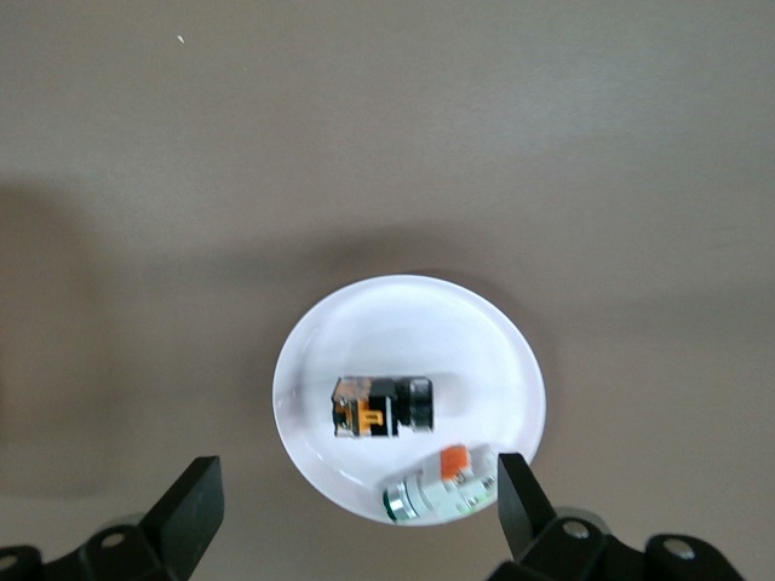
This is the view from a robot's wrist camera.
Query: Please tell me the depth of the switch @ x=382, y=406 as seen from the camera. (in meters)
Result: 0.300
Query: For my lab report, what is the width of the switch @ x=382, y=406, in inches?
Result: 1.5
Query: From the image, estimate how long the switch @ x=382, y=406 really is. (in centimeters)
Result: 6.4
